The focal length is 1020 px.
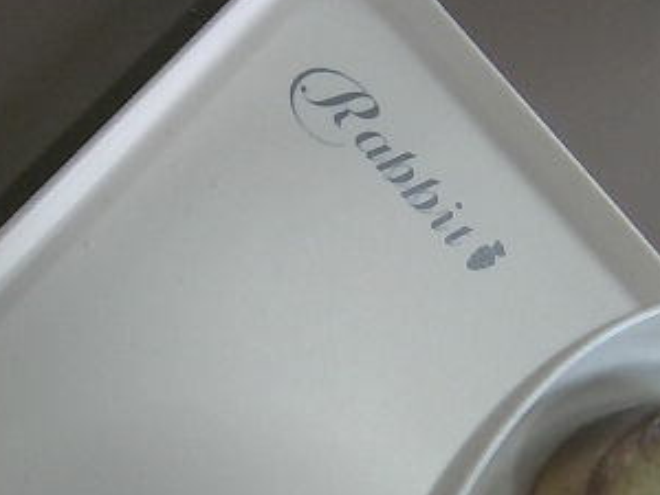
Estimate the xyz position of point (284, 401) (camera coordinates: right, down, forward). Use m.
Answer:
(-0.012, 0.042, 0.280)

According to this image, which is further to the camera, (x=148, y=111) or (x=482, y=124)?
(x=482, y=124)

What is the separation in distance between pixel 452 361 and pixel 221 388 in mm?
80

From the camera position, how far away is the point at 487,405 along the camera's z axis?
317 millimetres

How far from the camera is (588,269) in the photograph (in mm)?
356

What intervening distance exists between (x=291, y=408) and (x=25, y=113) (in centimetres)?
10.6

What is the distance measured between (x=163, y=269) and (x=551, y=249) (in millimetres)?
141

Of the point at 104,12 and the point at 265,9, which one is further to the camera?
the point at 265,9

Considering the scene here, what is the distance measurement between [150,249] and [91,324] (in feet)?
0.090

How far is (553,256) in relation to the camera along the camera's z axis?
1.143ft

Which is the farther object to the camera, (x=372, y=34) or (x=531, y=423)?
(x=372, y=34)

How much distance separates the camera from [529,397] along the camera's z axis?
0.636 feet

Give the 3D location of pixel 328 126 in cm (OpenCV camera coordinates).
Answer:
(-0.1, -3.6, 31.4)

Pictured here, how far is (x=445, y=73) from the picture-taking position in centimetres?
34.2

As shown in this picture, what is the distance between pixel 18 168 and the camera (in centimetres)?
25.8

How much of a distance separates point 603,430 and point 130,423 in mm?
119

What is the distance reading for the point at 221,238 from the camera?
0.283 meters

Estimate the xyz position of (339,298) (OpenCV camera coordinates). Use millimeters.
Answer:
(3, 15, 299)

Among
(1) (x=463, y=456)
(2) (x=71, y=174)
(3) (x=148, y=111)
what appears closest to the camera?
(1) (x=463, y=456)

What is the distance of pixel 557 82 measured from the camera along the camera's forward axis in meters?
0.375

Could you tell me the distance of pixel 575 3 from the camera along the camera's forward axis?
1.283 ft

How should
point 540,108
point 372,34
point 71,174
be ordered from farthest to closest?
point 540,108 > point 372,34 > point 71,174
